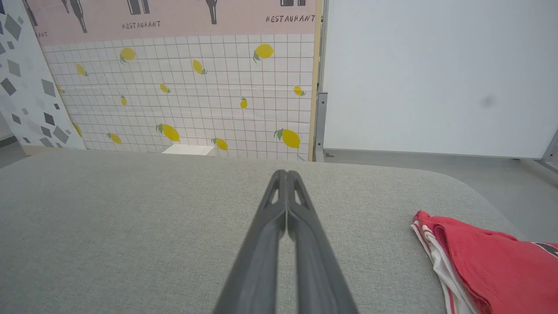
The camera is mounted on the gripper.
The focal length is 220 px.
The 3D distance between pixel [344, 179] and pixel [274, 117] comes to 60.1 centimeters.
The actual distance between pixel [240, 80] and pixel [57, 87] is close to 97.7 centimeters.
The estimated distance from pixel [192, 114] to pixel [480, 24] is 128.8 centimeters.
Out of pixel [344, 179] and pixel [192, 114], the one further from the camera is pixel [192, 114].
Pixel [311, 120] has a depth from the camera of 92.6 centimeters.
